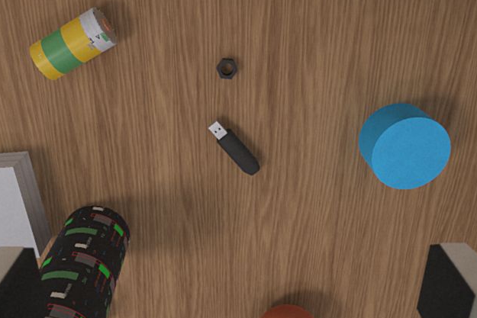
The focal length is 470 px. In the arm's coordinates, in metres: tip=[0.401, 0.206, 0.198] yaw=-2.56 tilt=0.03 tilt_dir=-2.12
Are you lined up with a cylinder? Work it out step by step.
Cylinder: at (404, 146)
Spot straight below the gripper: (221, 67)
Error right in the picture ≈ 0.123 m
Error up in the picture ≈ -0.050 m
Picture right, in the arm's axes = (cos(yaw), sin(yaw)) = (cos(-2.56), sin(-2.56)) = (-0.836, -0.549)
Picture up, in the arm's axes = (-sin(yaw), cos(yaw)) = (0.549, -0.836)
Move = error right · picture right + error up · picture up = 0.123 · (-0.836, -0.549) + (-0.050) · (0.549, -0.836) = (-0.130, -0.026) m
New position = tip + move = (0.401, 0.206) + (-0.130, -0.026) = (0.271, 0.180) m
Length of the move = √((-0.130)² + (-0.026)²) = 0.133 m
Lined up (within 0.02 m)? 0.133 ≥ 0.02, so no
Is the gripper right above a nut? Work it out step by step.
Nut: at (227, 75)
Spot straight below the gripper: (221, 67)
Error right in the picture ≈ 0.004 m
Error up in the picture ≈ -0.005 m
Picture right, in the arm's axes = (cos(yaw), sin(yaw)) = (cos(-2.56), sin(-2.56)) = (-0.836, -0.549)
Picture up, in the arm's axes = (-sin(yaw), cos(yaw)) = (0.549, -0.836)
Move = error right · picture right + error up · picture up = 0.004 · (-0.836, -0.549) + (-0.005) · (0.549, -0.836) = (-0.006, 0.002) m
New position = tip + move = (0.401, 0.206) + (-0.006, 0.002) = (0.395, 0.208) m
Length of the move = √((-0.006)² + 0.002²) = 0.006 m
Lined up (within 0.02 m)? 0.006 < 0.02, so yes
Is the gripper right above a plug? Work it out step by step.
Plug: at (235, 148)
Spot straight below the gripper: (221, 67)
Error right in the picture ≈ 0.009 m
Error up in the picture ≈ -0.056 m
Picture right, in the arm's axes = (cos(yaw), sin(yaw)) = (cos(-2.56), sin(-2.56)) = (-0.836, -0.549)
Picture up, in the arm's axes = (-sin(yaw), cos(yaw)) = (0.549, -0.836)
Move = error right · picture right + error up · picture up = 0.009 · (-0.836, -0.549) + (-0.056) · (0.549, -0.836) = (-0.038, 0.042) m
New position = tip + move = (0.401, 0.206) + (-0.038, 0.042) = (0.363, 0.248) m
Length of the move = √((-0.038)² + 0.042²) = 0.057 m
Lined up (within 0.02 m)? 0.057 ≥ 0.02, so no
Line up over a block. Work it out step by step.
Block: at (11, 200)
Spot straight below the gripper: (221, 67)
Error right in the picture ≈ -0.154 m
Error up in the picture ≈ -0.087 m
Picture right, in the arm's axes = (cos(yaw), sin(yaw)) = (cos(-2.56), sin(-2.56)) = (-0.836, -0.549)
Picture up, in the arm's axes = (-sin(yaw), cos(yaw)) = (0.549, -0.836)
Move = error right · picture right + error up · picture up = -0.154 · (-0.836, -0.549) + (-0.087) · (0.549, -0.836) = (0.081, 0.157) m
New position = tip + move = (0.401, 0.206) + (0.081, 0.157) = (0.482, 0.363) m
Length of the move = √(0.081² + 0.157²) = 0.177 m
Lined up before moving (within 0.02 m)? 0.177 ≥ 0.02, so no
